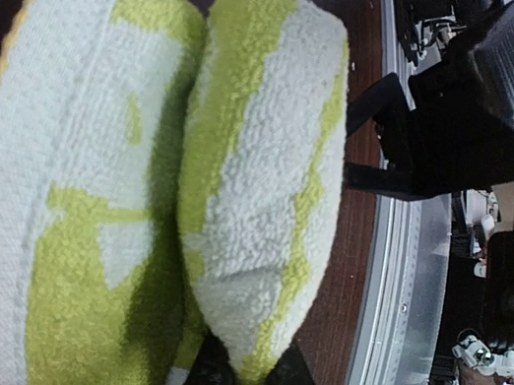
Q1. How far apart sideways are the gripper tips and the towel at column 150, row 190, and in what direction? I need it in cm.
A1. Left: 2.1 cm.

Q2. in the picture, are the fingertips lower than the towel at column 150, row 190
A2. Yes.

